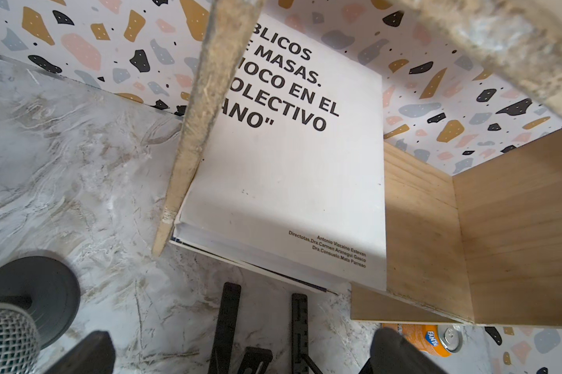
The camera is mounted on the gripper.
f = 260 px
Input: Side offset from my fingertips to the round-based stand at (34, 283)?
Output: Left 10.7 in.
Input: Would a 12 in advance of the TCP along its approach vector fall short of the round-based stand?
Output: No.
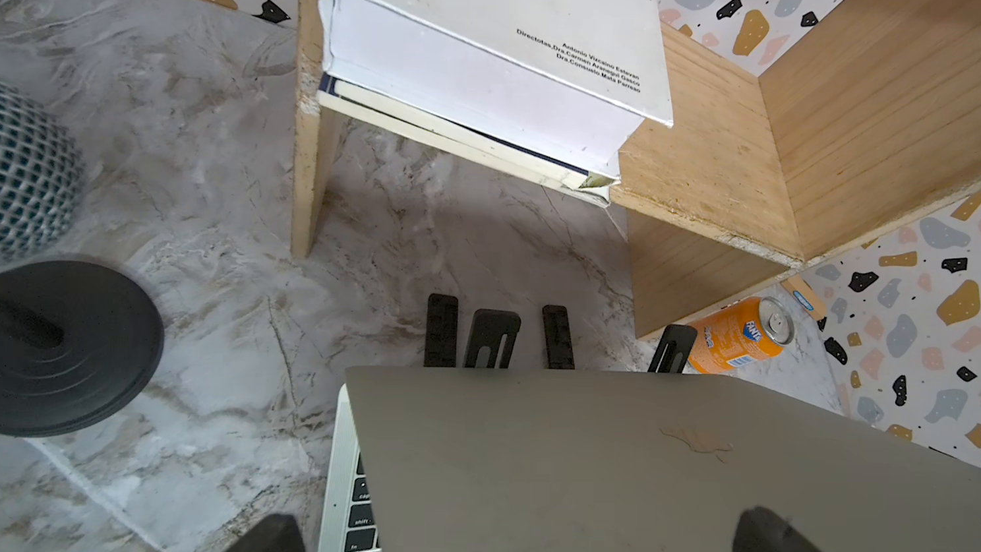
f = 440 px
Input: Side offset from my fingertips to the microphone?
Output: Left 11.9 in.
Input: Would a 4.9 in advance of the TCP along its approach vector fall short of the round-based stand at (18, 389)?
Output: Yes.
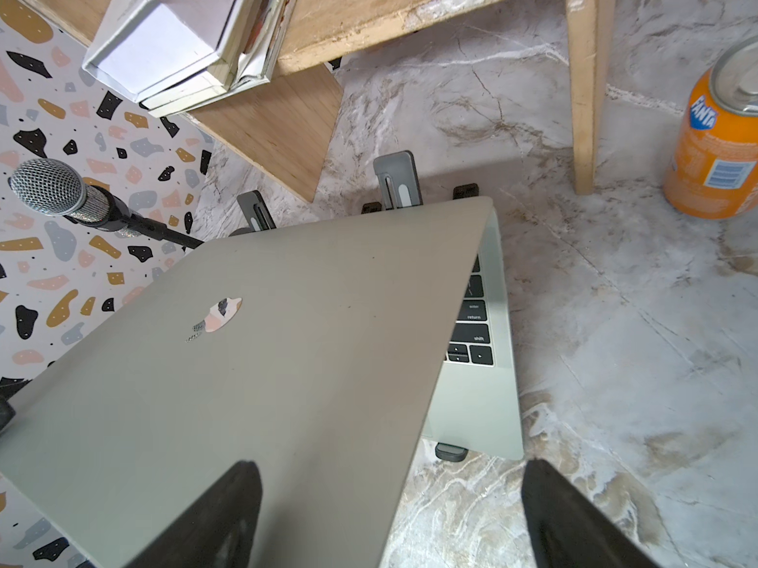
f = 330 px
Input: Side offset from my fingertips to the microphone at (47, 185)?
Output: Left 13.1 in.
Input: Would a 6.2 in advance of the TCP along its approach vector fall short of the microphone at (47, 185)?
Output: Yes.
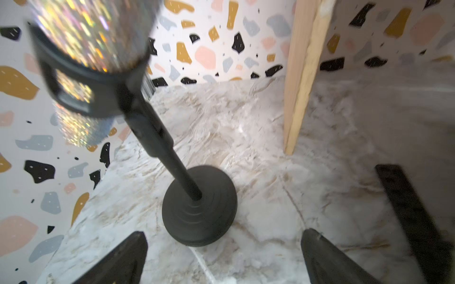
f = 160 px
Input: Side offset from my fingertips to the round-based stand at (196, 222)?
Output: Left 1.4 in.
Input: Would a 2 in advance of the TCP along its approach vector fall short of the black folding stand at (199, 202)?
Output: Yes.
